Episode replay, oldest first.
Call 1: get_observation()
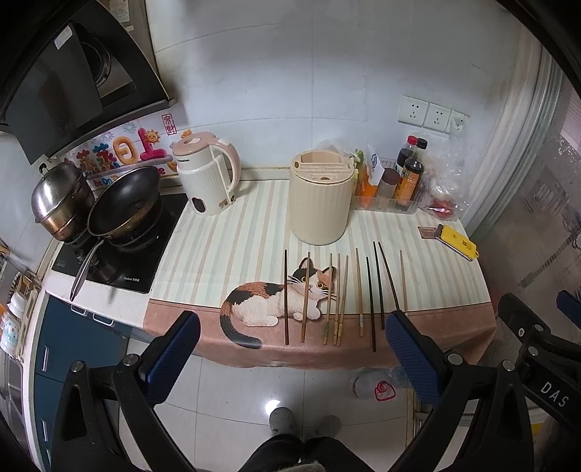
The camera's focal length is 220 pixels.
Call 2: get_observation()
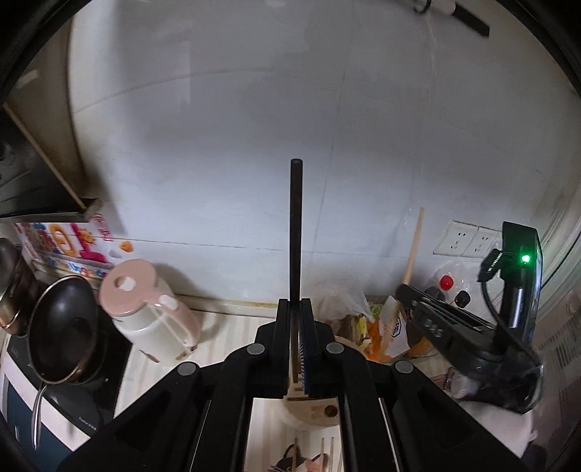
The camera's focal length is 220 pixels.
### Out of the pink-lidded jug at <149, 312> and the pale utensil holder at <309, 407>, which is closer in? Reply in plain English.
Going with the pale utensil holder.

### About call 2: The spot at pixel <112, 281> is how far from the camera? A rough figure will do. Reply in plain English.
The camera is 303 mm from the spot at pixel <112, 281>.

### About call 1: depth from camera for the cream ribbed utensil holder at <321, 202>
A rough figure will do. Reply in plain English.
Its depth is about 462 mm.

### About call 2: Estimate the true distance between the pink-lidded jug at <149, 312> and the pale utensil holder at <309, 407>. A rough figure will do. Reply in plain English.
It comes to 290 mm.

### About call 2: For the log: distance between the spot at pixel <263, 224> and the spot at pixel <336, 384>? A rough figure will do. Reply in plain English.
316 mm or so.

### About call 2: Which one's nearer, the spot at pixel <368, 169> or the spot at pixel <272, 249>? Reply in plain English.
The spot at pixel <368, 169> sits closer.

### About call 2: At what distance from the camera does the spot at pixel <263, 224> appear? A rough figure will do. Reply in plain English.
Around 364 mm.

